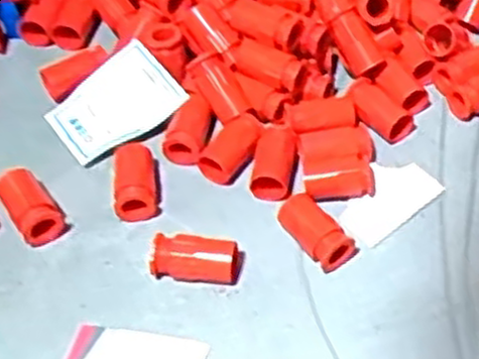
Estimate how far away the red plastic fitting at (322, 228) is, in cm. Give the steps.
Endpoints: (285, 201), (346, 262)
Physical size ≈ 5.1 cm
Size in pixels = sqrt((346 - 285)^2 + (262 - 201)^2) = 86 px
Focal length ≈ 810 px
Depth = focal length * physical size / size in pixels = 810 * 5.1 / 86 = 48.0 cm
